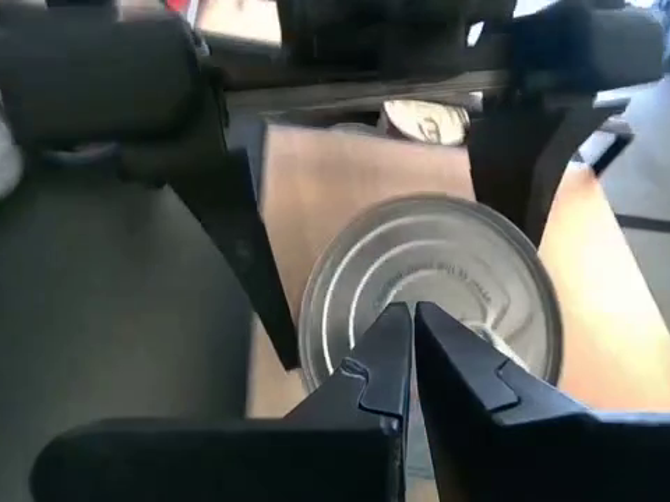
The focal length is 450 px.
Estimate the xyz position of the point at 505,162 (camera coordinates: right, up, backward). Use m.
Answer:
(0.063, 0.033, -0.161)

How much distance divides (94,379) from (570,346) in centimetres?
27.6

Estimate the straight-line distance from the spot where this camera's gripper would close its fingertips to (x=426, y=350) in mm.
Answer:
21

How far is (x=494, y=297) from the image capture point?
142mm

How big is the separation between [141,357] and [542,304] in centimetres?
25.9

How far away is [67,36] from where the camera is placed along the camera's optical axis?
99mm

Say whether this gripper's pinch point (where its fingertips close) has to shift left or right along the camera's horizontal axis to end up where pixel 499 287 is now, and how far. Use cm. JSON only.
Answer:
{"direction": "right", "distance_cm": 3.2}

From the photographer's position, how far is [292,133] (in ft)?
0.781

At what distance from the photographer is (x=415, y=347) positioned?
0.093 m

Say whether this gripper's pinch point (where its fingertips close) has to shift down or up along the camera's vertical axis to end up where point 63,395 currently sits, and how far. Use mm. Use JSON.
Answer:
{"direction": "down", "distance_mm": 68}

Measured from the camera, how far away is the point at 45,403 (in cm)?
28.2

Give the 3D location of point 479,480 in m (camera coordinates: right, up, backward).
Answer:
(0.021, -0.033, -0.062)

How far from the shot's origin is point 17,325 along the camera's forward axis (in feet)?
1.004

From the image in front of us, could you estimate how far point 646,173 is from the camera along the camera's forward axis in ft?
6.473

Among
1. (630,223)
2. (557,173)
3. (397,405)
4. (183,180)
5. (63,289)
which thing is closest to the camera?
(397,405)

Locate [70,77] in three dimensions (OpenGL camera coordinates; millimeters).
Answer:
(-55, 36, -100)

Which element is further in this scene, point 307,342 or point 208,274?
point 208,274

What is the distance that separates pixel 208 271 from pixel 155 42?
0.263 metres

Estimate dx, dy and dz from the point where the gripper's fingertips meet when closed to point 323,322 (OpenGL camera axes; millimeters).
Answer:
(-24, -2, -24)

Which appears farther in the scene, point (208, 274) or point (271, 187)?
point (208, 274)

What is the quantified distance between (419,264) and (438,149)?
0.132 metres

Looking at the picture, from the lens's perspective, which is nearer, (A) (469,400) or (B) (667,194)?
(A) (469,400)

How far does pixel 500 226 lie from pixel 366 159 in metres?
0.106

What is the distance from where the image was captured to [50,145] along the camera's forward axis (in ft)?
0.337

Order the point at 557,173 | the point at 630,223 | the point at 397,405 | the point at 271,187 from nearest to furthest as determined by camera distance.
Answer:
1. the point at 397,405
2. the point at 557,173
3. the point at 271,187
4. the point at 630,223

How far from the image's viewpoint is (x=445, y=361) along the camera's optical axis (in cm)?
7.5

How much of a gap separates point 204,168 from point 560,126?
0.111m
